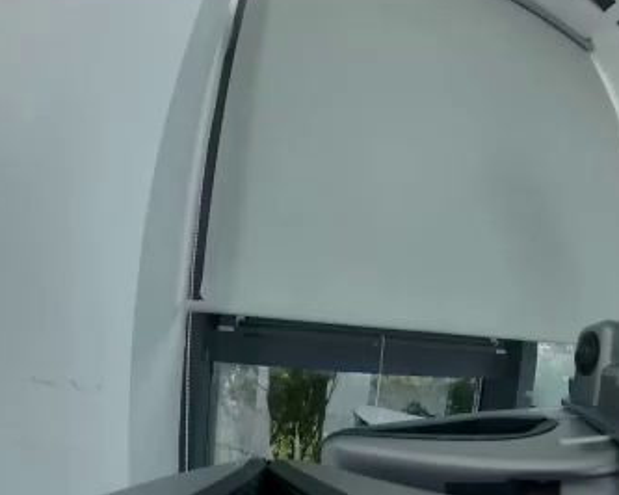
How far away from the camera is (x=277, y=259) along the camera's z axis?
19.63 inches

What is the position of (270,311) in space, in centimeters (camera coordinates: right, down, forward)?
(-6.6, 10.8, 46.9)

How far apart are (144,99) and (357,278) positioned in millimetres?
439

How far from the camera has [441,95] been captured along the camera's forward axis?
0.684 meters

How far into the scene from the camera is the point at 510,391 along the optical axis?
0.608 m

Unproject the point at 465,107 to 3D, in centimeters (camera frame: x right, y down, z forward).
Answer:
(39.5, -36.8, 69.0)

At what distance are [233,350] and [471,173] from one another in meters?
0.659

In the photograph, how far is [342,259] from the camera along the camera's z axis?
521 millimetres

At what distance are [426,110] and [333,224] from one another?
15.27 inches

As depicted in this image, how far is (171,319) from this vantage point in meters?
0.392

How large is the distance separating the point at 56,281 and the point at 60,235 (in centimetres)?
5.9

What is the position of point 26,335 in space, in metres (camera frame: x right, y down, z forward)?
(-0.344, 0.086, 0.229)

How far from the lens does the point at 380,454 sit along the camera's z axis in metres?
0.081

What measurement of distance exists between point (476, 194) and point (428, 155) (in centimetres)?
13.9

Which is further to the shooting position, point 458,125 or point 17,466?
point 458,125

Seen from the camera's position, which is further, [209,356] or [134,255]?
[209,356]

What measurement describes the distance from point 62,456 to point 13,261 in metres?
0.265

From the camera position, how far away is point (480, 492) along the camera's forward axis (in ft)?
0.190

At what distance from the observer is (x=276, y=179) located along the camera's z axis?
1.776ft

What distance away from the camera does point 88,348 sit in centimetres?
24.1
